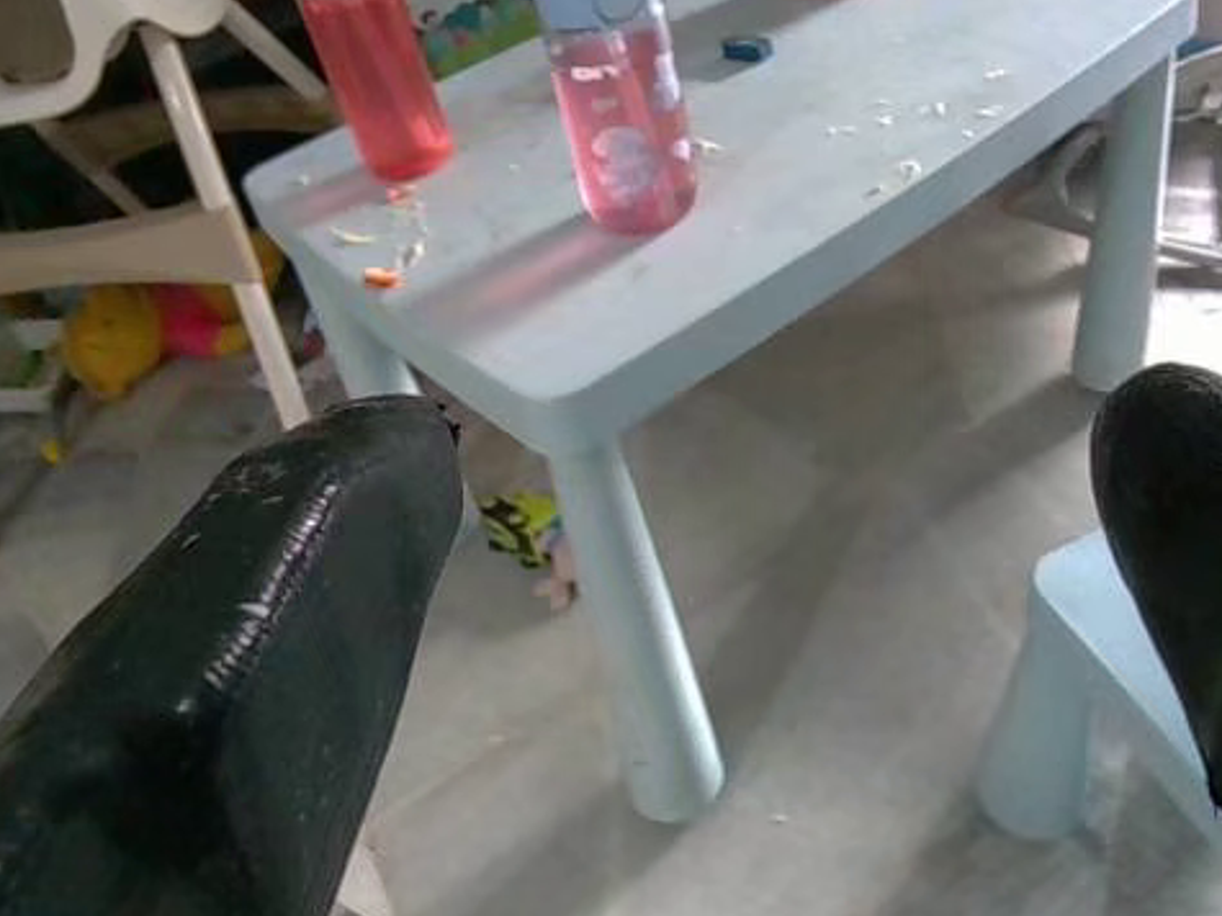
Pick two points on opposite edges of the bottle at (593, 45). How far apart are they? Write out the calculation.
Actual size: about 7.3 cm
Edges: (552, 58), (665, 23)
Size in pixels = sqrt((665 - 552)^2 + (58 - 23)^2) = 118 px
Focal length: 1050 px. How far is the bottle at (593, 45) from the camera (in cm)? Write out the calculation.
Distance from the camera = focal length * actual size / size in pixels = 1050 * 7.3 / 118 = 65.0 cm
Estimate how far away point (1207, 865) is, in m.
0.783
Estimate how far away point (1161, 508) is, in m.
0.087
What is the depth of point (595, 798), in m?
0.901
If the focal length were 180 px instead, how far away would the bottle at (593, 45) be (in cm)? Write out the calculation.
Distance from the camera = focal length * actual size / size in pixels = 180 * 7.3 / 118 = 11.1 cm
